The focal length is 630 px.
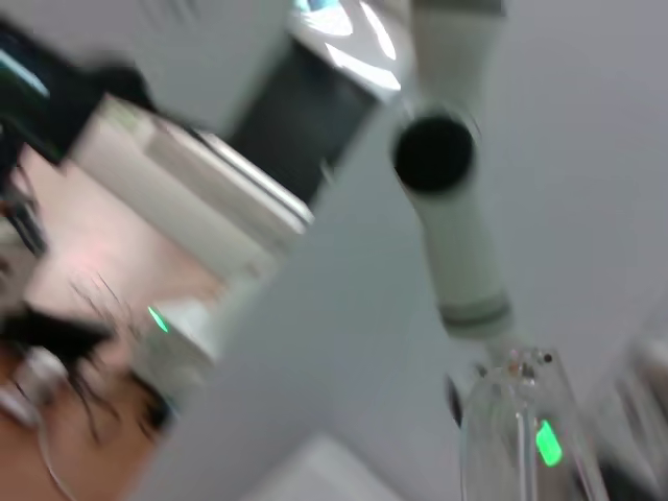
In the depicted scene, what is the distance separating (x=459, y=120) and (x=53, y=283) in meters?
2.207

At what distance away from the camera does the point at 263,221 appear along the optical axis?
4.010 metres

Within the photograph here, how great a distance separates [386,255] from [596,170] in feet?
0.837

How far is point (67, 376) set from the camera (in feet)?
6.247

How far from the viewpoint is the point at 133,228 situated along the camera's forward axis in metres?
3.138

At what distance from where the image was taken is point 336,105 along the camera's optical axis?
3.813m

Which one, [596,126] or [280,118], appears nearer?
[596,126]

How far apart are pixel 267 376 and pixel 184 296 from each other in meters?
2.104

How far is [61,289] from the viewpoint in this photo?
2.271 metres

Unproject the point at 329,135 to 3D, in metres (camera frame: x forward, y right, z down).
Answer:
(3.836, -0.072, -0.715)

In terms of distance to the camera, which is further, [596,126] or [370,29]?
[370,29]

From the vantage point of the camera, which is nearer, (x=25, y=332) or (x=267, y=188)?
(x=25, y=332)

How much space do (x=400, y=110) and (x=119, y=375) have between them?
1647 mm

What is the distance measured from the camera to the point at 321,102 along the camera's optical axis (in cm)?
383.2

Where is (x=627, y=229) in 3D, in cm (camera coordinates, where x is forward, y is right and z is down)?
(71.0, 31.9, -2.6)

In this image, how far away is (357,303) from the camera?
77.1cm

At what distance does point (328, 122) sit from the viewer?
12.576 feet
